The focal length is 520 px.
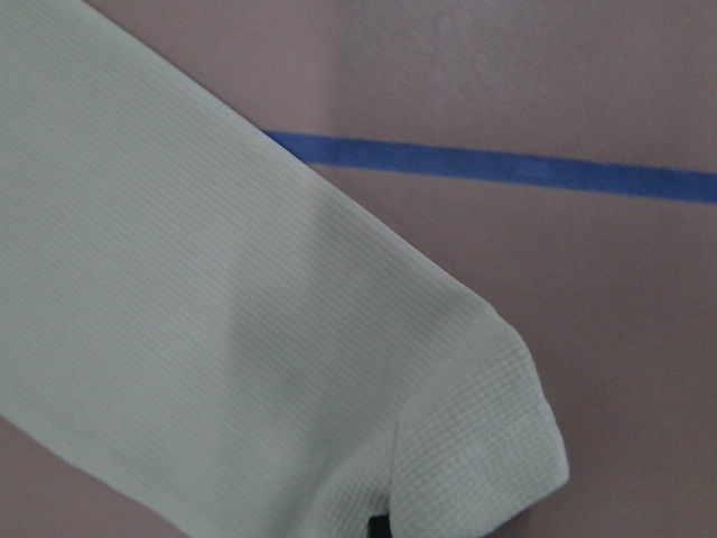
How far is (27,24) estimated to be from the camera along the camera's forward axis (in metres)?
0.194

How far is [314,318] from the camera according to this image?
18.1 centimetres

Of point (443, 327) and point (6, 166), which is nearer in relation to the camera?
point (443, 327)

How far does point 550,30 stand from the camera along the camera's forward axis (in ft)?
0.582

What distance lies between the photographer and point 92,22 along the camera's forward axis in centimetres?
19.2

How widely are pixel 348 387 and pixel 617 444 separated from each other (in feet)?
0.305

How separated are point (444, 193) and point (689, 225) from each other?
0.269ft

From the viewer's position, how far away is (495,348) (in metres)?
0.157

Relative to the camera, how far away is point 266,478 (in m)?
0.182

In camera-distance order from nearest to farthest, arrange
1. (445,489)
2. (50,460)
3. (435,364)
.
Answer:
1. (445,489)
2. (435,364)
3. (50,460)

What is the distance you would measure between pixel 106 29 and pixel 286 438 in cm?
16.3

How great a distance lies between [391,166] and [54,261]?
128 mm

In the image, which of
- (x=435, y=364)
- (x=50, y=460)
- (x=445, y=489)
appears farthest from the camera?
(x=50, y=460)

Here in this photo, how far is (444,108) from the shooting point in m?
0.181

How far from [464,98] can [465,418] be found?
107 mm

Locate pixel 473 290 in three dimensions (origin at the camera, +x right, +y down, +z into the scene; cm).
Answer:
(3.9, 0.8, 17.9)

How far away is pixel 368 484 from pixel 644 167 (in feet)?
0.453

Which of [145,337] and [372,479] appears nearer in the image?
[372,479]

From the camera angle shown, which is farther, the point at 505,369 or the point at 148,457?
the point at 148,457

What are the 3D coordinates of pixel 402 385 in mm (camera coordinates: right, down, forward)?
(14, 39, 172)

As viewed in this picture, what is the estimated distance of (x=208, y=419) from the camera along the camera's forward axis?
18.5 cm

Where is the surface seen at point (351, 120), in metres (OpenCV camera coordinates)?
(-0.003, -0.052, 0.184)

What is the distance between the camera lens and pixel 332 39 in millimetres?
184
